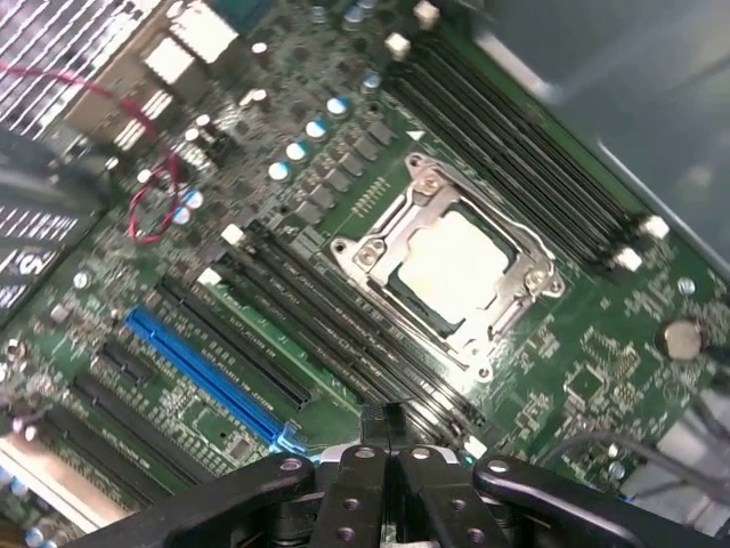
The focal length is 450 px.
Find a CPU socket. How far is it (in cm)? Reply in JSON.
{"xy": [445, 263], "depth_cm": 21.5}
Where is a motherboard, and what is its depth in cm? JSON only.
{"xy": [391, 233], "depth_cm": 21.6}
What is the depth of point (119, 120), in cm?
19.7
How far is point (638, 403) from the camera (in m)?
0.230
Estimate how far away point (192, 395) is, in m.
0.218
